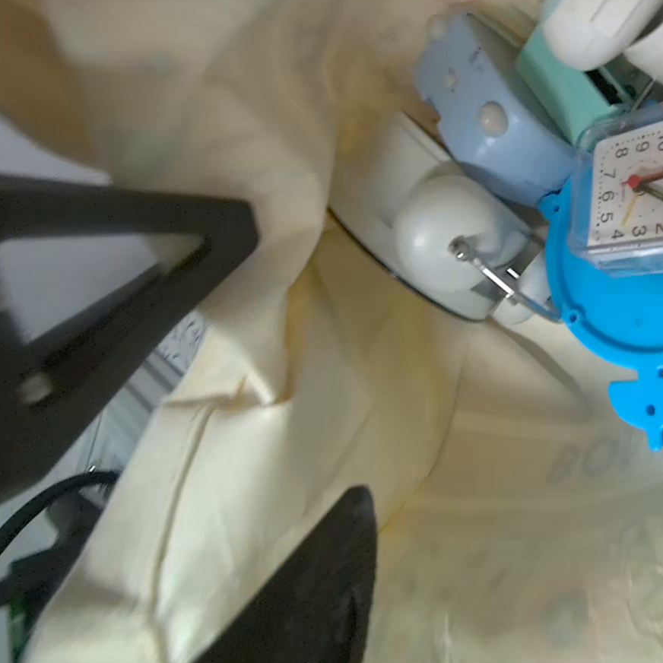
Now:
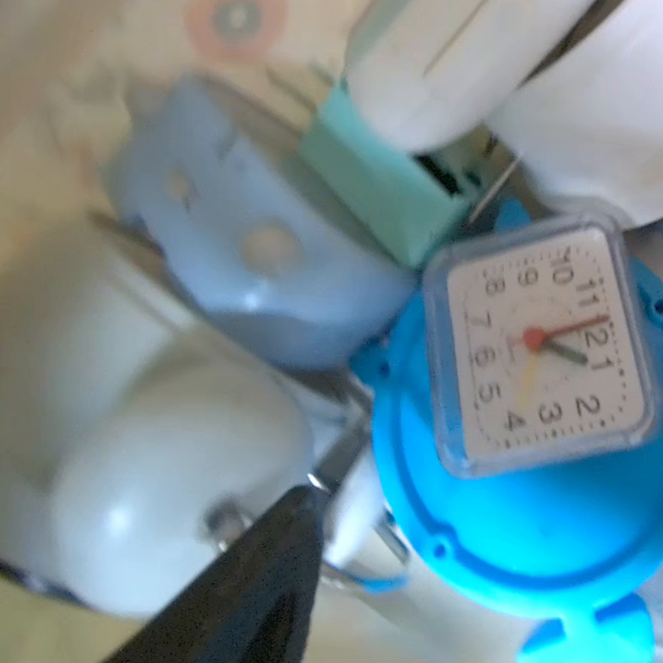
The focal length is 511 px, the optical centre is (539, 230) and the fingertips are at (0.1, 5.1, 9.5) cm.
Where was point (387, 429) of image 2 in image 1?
[554, 243]
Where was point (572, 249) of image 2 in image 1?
out of view
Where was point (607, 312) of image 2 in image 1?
out of view
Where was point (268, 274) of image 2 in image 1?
[491, 135]
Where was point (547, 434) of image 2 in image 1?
[635, 243]
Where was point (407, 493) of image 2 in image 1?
[560, 283]
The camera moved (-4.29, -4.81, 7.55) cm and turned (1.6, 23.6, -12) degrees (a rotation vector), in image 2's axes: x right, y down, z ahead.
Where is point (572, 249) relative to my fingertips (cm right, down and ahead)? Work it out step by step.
Match in image 1: out of view, so can't triangulate
Depth: about 14.9 cm
Right of the camera = (x - centre x) * depth / focal length = (572 - 539) * 14.9 / 511 = 1.0 cm
Down from the camera = (y - centre y) * depth / focal length = (249 - 230) * 14.9 / 511 = 0.6 cm
Offset = (right, down, depth) - fingertips = (1.0, 0.6, 14.9) - (0.1, 5.1, 9.5) = (0.9, -4.5, 5.4) cm
Would closing now pinch that exact spot? no
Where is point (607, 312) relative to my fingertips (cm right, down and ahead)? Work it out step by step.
Match in image 1: out of view, so can't triangulate
Depth: about 14.2 cm
Right of the camera: about 1.9 cm
Down from the camera: about 2.1 cm
Offset = (right, down, depth) - fingertips = (1.9, 2.1, 14.2) - (0.1, 5.1, 9.5) = (1.8, -3.0, 4.7) cm
Would closing now pinch that exact spot? no
